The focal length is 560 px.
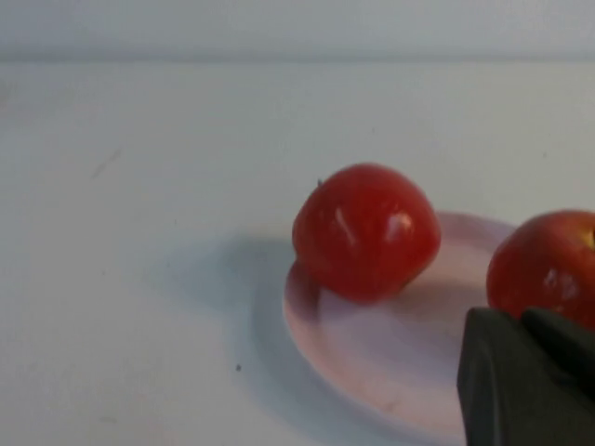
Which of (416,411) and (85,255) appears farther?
(85,255)

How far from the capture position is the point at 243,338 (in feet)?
1.037

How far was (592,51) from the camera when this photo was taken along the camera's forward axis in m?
0.726

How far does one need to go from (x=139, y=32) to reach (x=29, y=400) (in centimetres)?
54.5

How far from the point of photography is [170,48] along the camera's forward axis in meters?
0.719

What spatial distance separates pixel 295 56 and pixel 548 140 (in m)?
0.336

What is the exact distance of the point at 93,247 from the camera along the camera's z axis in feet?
1.285

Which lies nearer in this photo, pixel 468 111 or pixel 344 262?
pixel 344 262

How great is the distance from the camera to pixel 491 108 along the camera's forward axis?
1.986 ft

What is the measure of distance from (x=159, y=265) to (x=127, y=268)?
20 mm

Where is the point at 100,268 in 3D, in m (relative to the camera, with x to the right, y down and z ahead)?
(-0.127, 0.022, 0.371)

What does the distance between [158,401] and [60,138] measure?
0.352m

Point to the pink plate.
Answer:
(372, 358)

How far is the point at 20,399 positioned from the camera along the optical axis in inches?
11.12

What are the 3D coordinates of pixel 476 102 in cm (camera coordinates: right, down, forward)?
(19.8, -14.5, 61.8)

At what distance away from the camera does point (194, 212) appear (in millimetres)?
431

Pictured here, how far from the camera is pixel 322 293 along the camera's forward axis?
34.0 cm
